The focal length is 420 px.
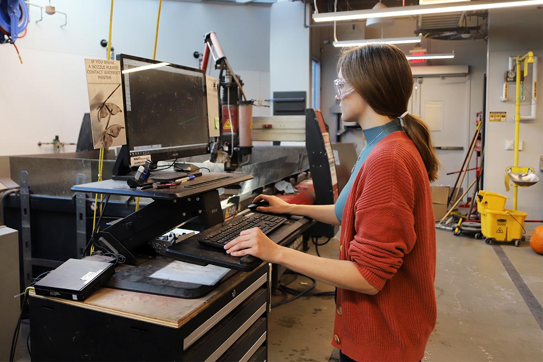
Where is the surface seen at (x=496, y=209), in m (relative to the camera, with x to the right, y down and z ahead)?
(2.55, 0.33, 4.76)

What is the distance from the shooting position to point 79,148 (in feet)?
16.0

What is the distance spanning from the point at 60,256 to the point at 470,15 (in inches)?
247

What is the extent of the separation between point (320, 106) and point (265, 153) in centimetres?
415

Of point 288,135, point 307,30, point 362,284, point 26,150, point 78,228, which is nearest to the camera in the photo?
point 362,284

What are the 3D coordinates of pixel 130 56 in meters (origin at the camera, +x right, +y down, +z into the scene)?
(-0.42, -0.37, 1.24)

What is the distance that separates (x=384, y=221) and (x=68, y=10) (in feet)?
19.2

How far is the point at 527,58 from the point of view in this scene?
477cm

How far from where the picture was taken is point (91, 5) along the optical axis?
5723 millimetres

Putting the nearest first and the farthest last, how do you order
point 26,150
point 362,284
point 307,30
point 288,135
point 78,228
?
point 362,284 → point 78,228 → point 288,135 → point 26,150 → point 307,30

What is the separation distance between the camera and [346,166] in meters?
4.81

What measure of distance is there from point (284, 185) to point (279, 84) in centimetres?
397

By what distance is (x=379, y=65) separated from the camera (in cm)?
107

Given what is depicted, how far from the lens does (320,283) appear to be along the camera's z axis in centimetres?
352

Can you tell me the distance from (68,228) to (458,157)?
6.76 meters

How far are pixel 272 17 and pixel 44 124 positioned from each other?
3792mm

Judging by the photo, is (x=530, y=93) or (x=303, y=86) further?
(x=303, y=86)

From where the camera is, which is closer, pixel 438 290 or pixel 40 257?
pixel 40 257

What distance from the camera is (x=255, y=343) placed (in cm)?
144

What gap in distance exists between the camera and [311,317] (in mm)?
2893

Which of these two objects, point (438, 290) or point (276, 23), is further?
point (276, 23)

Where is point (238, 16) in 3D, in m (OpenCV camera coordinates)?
(-0.56, -2.78, 7.12)

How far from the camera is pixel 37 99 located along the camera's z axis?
507 cm
